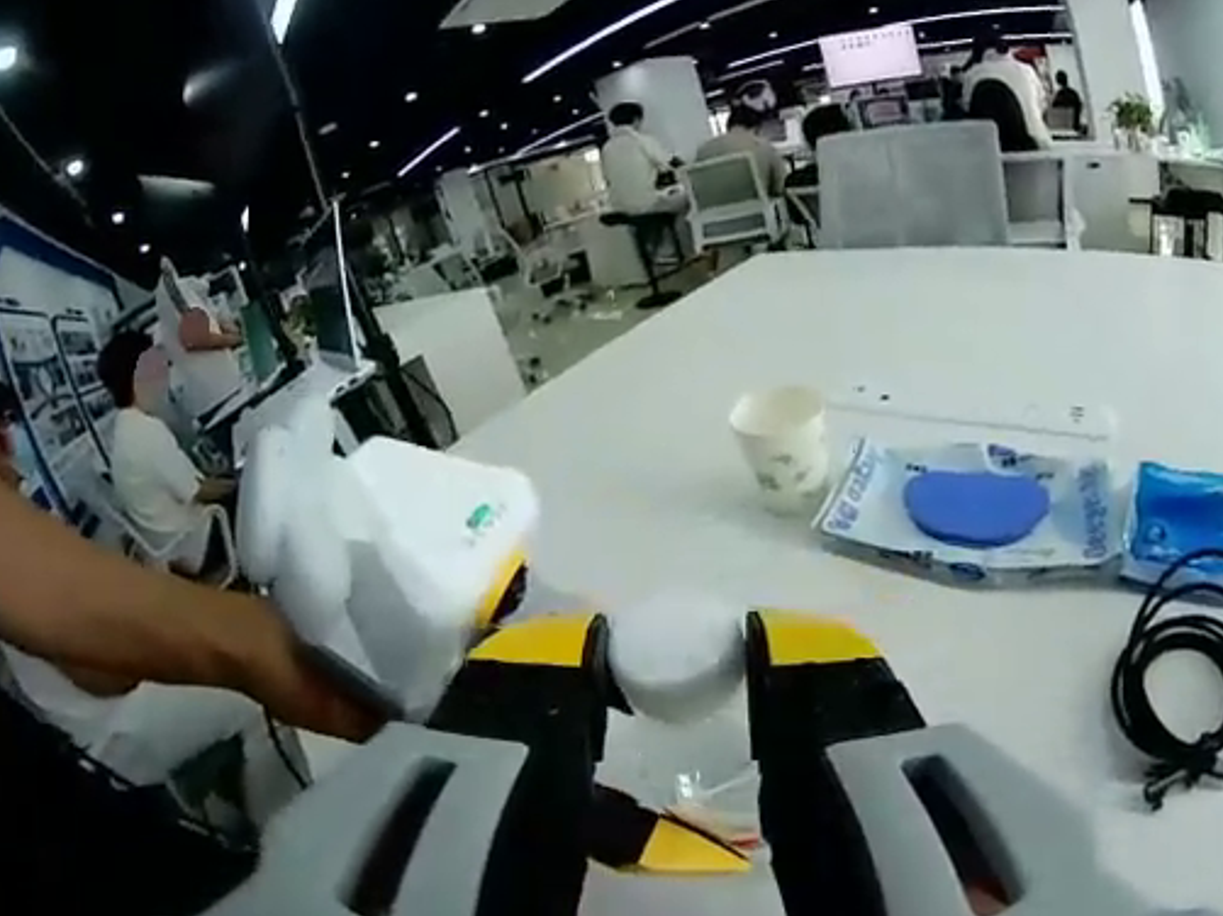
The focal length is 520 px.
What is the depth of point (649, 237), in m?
3.930
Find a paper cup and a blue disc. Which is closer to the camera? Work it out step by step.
Paper cup: at (783, 444), depth ≈ 37.3 cm
Blue disc: at (975, 505), depth ≈ 31.8 cm
Compare the depths: 31.8 < 37.3
Answer: blue disc
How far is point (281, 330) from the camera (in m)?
1.301
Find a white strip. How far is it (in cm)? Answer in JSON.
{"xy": [975, 412], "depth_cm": 43.5}
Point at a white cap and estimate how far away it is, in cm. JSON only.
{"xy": [676, 656], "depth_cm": 9.7}
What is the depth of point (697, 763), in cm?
22.9
